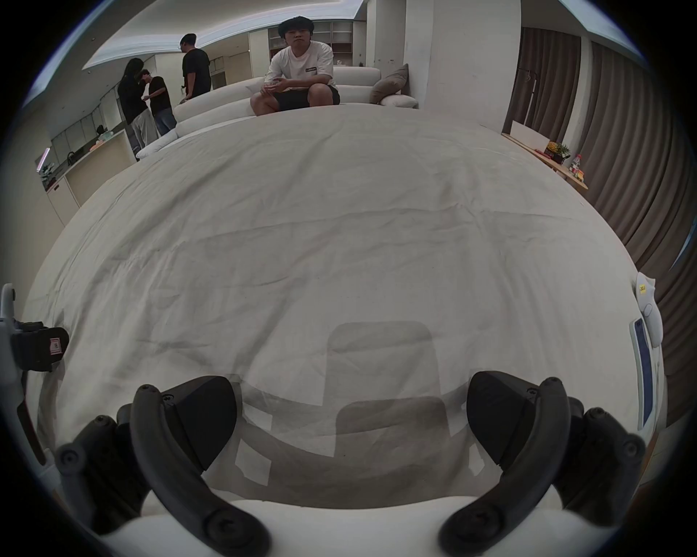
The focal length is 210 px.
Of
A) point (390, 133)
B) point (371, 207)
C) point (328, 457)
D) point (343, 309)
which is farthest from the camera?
point (390, 133)

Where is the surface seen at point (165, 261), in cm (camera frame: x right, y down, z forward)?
(-13.9, -1.3, 11.7)

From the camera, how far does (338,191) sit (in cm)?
16.0

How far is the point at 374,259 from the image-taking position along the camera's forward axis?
117 mm

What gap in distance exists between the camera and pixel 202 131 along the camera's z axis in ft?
4.396

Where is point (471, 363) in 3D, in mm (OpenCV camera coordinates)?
(59, 40, 82)

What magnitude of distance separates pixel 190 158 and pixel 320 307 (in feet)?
1.319

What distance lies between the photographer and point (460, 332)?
3.59 inches

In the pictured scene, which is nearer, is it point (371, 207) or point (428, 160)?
point (371, 207)

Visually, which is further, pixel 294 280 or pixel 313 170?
pixel 313 170

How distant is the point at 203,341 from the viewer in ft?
0.286

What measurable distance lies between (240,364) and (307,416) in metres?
0.038

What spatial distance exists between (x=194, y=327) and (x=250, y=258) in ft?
0.175

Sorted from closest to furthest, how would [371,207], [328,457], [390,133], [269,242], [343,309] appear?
[328,457]
[343,309]
[269,242]
[371,207]
[390,133]

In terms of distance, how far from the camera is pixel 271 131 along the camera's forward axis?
0.305 metres

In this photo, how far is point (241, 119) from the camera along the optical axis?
4.606 ft

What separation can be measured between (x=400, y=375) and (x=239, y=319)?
0.081 m

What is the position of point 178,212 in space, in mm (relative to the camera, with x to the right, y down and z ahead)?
(-171, -67, 155)

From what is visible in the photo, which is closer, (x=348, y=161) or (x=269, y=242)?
(x=269, y=242)

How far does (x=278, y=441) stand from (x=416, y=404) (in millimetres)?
60

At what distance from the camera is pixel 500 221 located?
0.146 metres

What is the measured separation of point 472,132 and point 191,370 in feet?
2.155

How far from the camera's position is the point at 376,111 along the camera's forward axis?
1.465 ft
